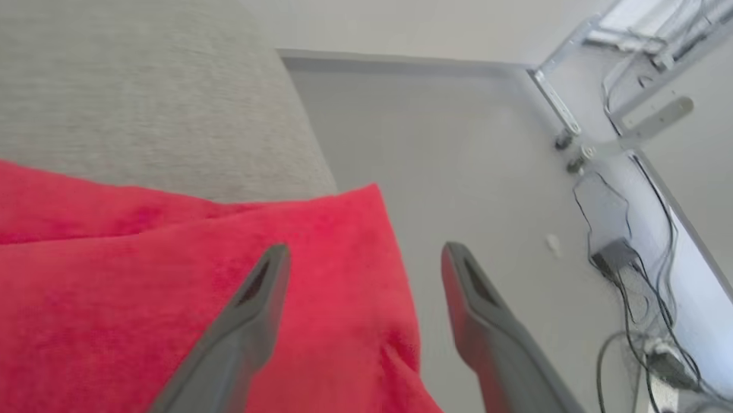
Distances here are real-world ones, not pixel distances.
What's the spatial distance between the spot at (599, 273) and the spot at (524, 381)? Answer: About 88.0 centimetres.
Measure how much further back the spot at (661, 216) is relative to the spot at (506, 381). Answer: About 92.8 centimetres.
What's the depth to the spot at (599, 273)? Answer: About 80.5 centimetres.
